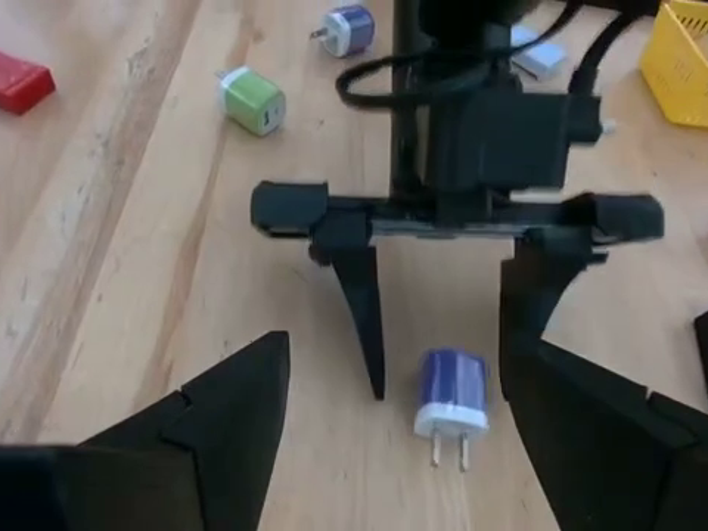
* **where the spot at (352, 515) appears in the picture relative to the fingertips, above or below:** Below
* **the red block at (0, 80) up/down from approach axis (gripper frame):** 62 mm up
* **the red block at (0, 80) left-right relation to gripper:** Left
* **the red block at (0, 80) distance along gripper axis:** 221 mm
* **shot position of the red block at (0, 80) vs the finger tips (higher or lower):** Higher
